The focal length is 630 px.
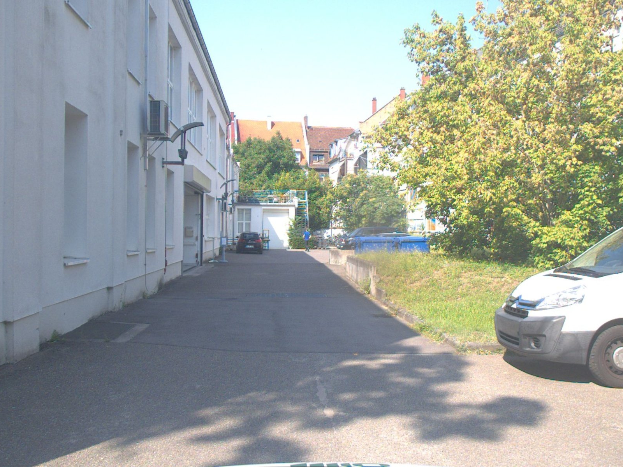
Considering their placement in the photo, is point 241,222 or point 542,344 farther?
point 241,222

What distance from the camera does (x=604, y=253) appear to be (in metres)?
8.01

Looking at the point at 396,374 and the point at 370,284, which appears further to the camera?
the point at 370,284

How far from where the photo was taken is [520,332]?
733 cm

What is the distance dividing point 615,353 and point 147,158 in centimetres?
1114

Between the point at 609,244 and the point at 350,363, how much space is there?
3.60 m

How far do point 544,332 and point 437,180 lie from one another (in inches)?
412

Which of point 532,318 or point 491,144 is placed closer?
point 532,318

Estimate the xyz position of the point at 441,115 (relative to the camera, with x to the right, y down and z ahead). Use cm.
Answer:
(359, -311, 1732)

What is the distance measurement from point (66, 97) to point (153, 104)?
530 centimetres

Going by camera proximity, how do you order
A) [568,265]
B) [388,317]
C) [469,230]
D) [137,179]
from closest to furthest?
1. [568,265]
2. [388,317]
3. [137,179]
4. [469,230]

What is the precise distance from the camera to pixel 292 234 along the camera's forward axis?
5761 cm

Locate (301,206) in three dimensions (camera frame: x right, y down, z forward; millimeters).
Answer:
(-1124, -2799, 69146)

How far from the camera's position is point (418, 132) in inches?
731

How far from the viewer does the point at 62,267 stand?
8996mm

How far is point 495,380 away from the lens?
697 centimetres

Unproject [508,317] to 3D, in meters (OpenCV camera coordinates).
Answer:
(2.40, 0.98, 7.70)

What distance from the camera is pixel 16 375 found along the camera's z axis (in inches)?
264

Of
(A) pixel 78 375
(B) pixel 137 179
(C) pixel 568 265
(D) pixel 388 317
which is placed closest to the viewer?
(A) pixel 78 375

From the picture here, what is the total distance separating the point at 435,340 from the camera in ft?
31.3

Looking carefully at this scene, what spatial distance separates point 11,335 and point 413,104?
1483 cm

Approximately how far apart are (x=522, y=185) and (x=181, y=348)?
11541 millimetres

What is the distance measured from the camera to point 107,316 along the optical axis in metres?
11.1
